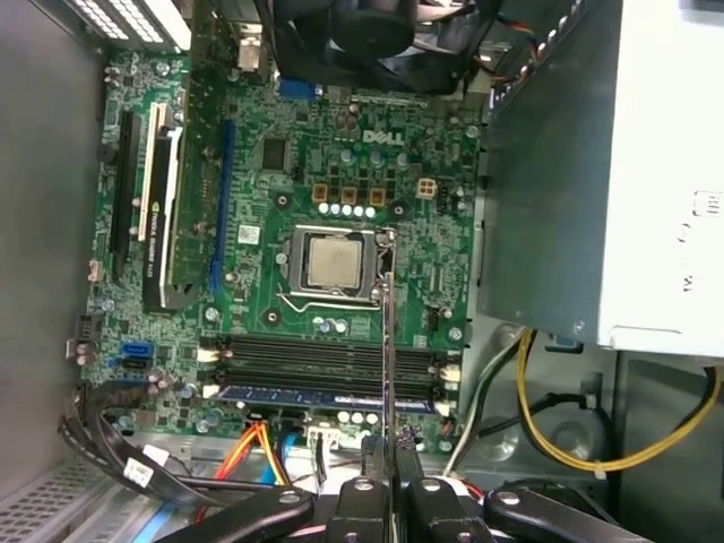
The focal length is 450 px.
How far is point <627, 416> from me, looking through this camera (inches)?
11.3 inches
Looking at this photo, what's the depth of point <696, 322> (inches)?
5.9 inches
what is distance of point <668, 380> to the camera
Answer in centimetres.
25.3 centimetres
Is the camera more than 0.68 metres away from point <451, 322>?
No
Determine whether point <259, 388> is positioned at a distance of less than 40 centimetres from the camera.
Yes
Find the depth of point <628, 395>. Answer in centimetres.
28.7 centimetres
